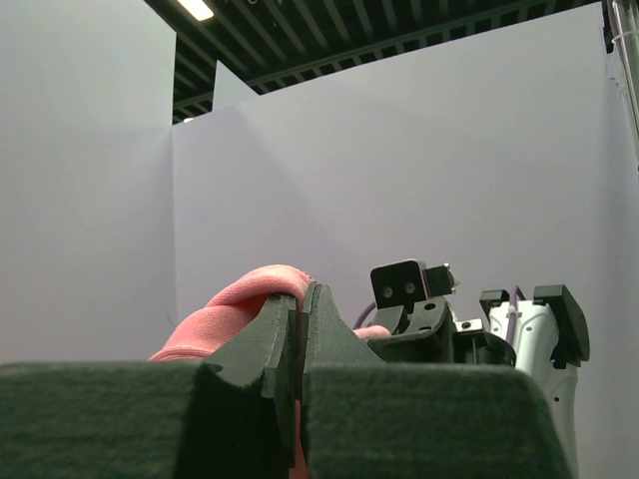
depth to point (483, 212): 75 cm
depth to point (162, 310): 97 cm
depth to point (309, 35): 242 cm
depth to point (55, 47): 77 cm
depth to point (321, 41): 247 cm
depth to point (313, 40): 246 cm
